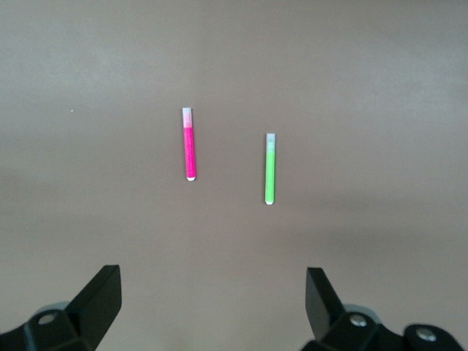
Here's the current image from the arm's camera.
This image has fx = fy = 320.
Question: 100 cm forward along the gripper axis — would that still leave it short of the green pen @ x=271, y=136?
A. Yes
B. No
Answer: B.

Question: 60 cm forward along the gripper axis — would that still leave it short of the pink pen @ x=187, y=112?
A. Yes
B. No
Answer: B.

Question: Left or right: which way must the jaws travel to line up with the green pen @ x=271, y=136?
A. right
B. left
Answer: A.

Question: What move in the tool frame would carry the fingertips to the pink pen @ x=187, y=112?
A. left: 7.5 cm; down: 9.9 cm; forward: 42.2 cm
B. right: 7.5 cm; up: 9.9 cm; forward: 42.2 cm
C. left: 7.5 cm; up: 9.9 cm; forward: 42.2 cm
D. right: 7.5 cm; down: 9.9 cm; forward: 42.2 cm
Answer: C.

